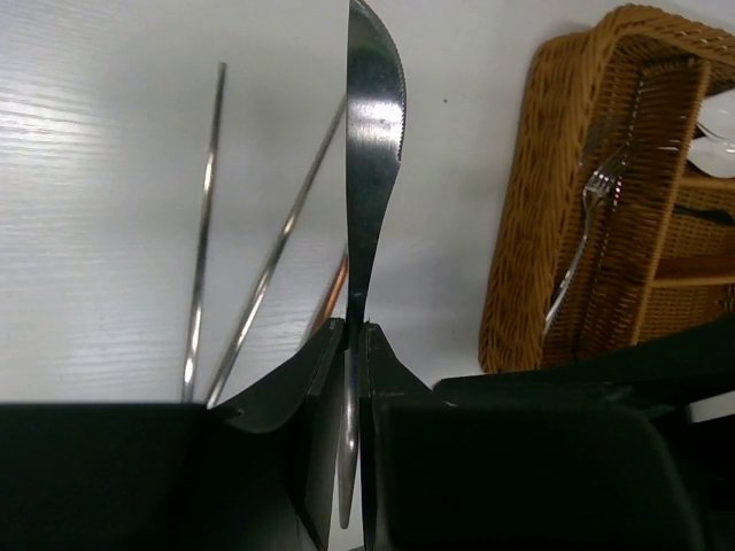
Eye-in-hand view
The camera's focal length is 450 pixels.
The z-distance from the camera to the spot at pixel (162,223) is 0.239 metres.
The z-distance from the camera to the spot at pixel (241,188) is 0.253 metres.
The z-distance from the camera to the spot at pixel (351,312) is 0.140 metres.
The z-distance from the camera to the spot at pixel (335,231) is 0.288 metres.
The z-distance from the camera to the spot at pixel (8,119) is 0.198 metres.
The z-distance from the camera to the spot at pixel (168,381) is 0.265 metres.
